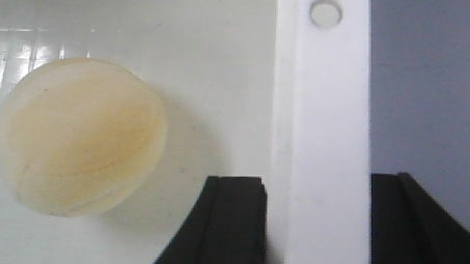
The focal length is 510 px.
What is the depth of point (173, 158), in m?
0.299
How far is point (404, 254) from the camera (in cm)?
8.5
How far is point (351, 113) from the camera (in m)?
0.085
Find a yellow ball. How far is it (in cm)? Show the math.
Pixel: (82, 124)
Endpoints: (73, 59), (92, 212)
Apparent span = sqrt((92 - 73)**2 + (212 - 59)**2) = 154 px
True span ~ 7.8 cm
Depth = focal length * true span / apparent span = 510 * 7.8 / 154 = 25.8 cm
